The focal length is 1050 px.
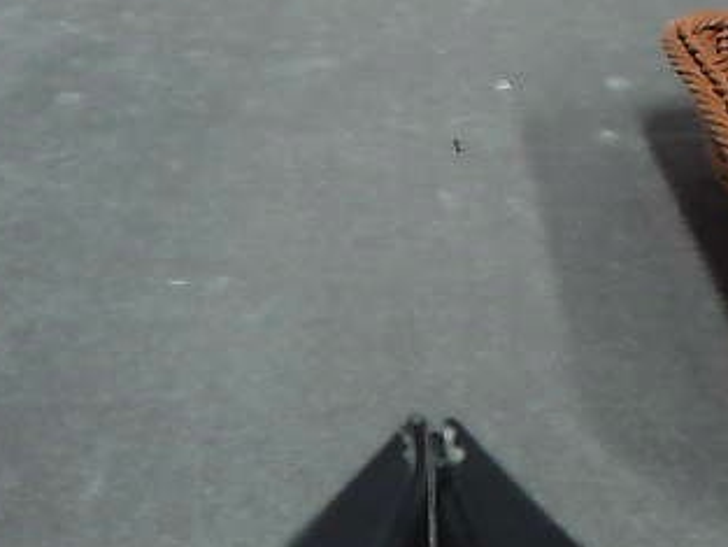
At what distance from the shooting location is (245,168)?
1.594 ft

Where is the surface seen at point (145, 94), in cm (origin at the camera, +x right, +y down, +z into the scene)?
(-11.6, -9.5, 56.8)

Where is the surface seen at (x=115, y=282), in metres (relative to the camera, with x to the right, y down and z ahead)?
(-0.093, 0.003, 0.405)

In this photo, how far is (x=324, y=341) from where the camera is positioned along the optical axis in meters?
0.370

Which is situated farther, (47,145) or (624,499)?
(47,145)

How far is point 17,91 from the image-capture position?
0.575m

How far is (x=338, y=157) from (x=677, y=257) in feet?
0.550

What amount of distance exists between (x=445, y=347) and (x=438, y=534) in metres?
0.252

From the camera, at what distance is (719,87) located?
402mm

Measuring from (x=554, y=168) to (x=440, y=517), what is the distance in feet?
1.265

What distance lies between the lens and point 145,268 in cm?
41.3

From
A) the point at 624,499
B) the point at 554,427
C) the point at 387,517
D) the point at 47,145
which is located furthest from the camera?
the point at 47,145

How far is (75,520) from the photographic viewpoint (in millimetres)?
301

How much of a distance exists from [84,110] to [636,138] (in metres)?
0.279

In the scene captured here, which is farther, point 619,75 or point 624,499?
point 619,75

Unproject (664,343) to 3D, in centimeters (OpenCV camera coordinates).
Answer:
(10.5, 2.4, 36.3)

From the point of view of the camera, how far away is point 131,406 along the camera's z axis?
34.3cm

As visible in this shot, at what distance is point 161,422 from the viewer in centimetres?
33.6

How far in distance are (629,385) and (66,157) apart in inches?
11.42

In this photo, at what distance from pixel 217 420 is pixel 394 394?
5.6 centimetres

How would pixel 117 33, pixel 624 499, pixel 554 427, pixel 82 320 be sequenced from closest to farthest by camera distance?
pixel 624 499 < pixel 554 427 < pixel 82 320 < pixel 117 33

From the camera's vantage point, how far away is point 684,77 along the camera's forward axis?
420 millimetres

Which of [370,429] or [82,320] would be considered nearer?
[370,429]
